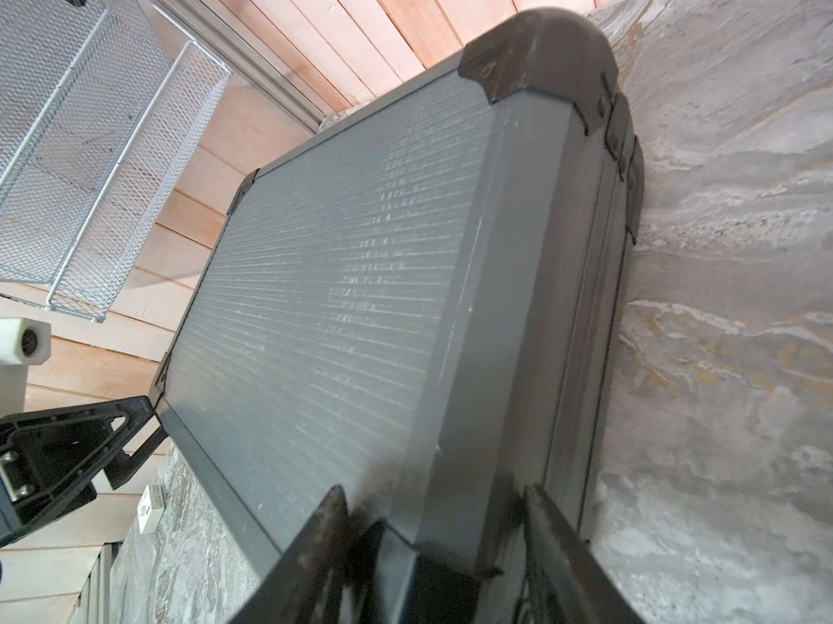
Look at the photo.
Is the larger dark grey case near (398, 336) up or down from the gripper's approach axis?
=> It's up.
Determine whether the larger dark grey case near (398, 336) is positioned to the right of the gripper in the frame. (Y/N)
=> N
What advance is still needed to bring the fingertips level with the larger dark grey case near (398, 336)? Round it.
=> 3 cm more.
